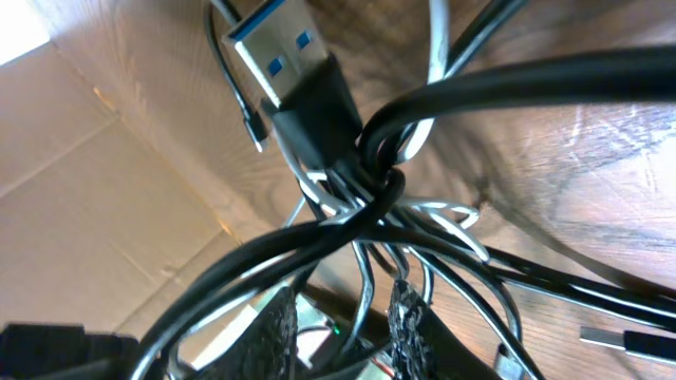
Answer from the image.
Please determine whether the spot at pixel [190, 74] is closer to the camera than the spot at pixel [522, 246]. (yes/no)
Answer:
no
Looking at this photo, what's the depth of the spot at pixel [188, 321], in inches? Leave out the unit.
Answer:
3.1
Not the pixel distance, the real one: how far is the spot at pixel [408, 102] from the spot at pixel [230, 261], in inches? Leave out the unit.
Answer:
2.1
Tell me the distance between the spot at pixel [167, 110] and the spot at pixel [190, 74]. (in inches) Leave out the unit.
Answer:
7.0
